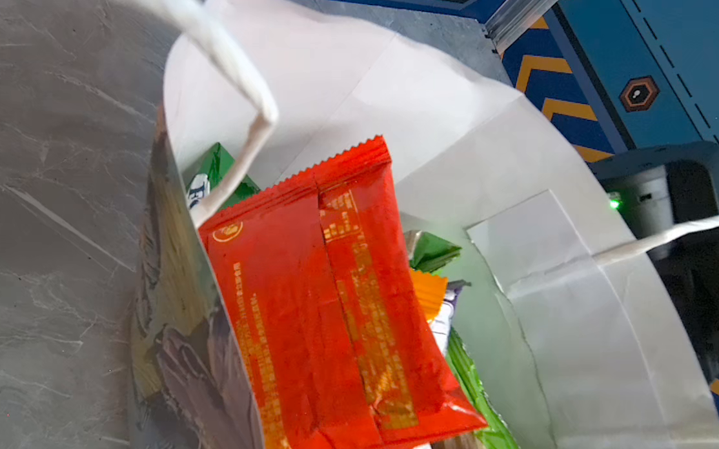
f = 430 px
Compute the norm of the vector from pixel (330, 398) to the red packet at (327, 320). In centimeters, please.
Best guess: 2.2 cm.
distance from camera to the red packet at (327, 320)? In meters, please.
About 0.136 m from the camera.
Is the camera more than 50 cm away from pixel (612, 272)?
no
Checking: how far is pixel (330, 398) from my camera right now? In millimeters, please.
126 mm or so.
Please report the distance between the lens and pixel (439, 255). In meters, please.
0.226 m, roughly.
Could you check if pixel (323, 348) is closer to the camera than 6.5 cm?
no
